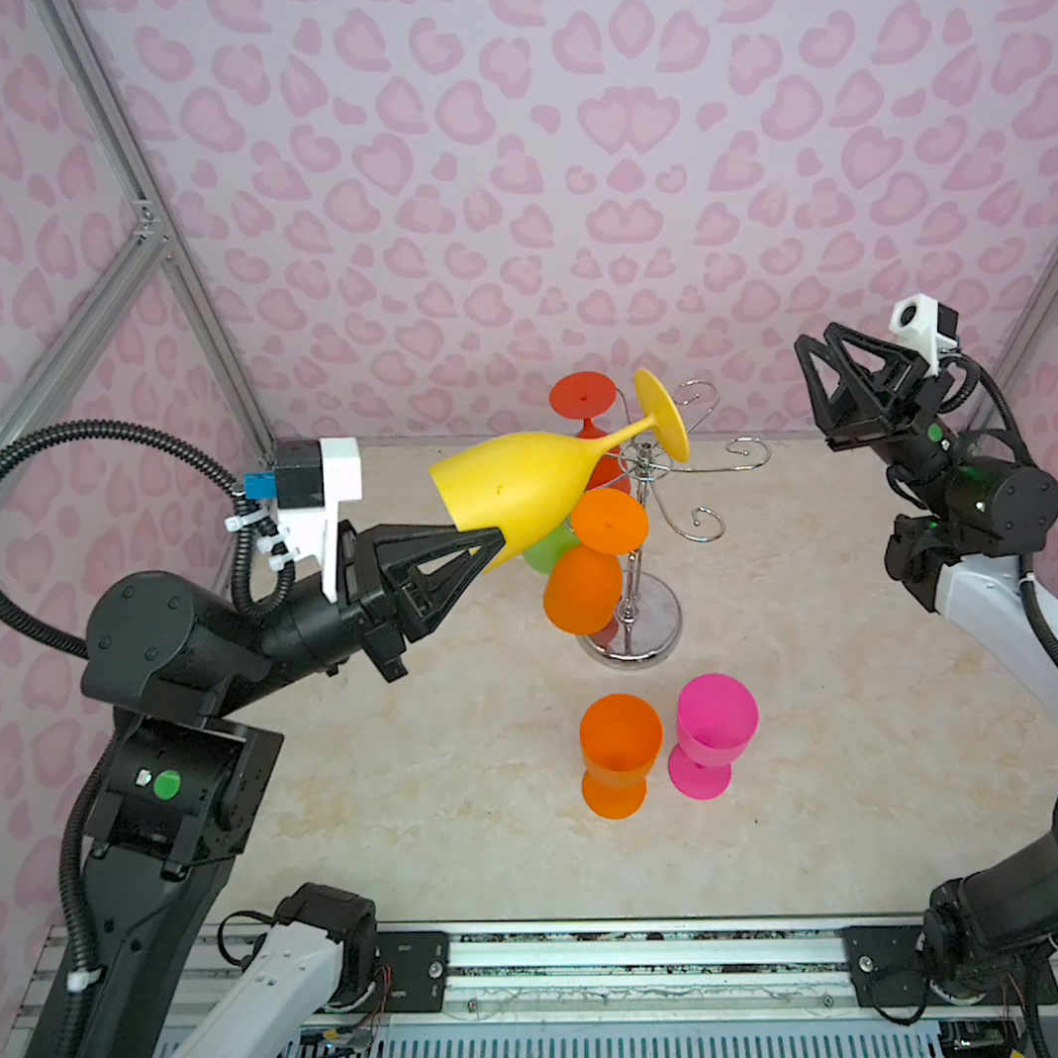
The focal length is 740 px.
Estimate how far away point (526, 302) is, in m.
1.069
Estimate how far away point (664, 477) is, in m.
0.758
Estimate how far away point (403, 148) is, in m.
0.907
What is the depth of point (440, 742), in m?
0.906
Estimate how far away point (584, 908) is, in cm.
79.1
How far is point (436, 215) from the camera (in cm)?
96.8
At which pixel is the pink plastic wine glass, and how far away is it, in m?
(715, 713), 0.761 m
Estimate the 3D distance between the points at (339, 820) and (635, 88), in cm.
91.0
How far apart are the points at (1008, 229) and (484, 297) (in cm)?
71.2
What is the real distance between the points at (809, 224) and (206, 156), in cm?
76.5
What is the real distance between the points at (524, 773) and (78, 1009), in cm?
54.2
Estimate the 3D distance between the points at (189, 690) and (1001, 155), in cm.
103.7
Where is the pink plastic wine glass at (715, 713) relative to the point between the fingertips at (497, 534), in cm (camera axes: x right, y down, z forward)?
19.2, 19.5, 27.7
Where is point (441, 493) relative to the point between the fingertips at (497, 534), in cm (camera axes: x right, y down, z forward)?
-3.4, -2.7, -1.0
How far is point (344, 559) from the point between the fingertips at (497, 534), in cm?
9.6
